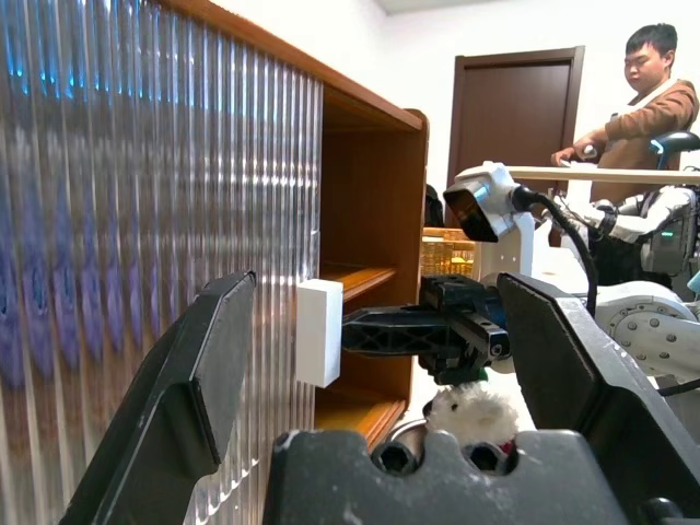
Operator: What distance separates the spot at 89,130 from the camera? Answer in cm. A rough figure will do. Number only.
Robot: 16
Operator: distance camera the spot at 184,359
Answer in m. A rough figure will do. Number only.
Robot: 0.07
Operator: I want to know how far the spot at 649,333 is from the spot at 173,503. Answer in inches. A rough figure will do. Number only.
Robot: 13
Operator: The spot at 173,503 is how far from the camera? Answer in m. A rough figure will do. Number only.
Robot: 0.07
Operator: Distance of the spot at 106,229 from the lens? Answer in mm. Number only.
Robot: 169
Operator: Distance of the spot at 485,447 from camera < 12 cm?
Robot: yes
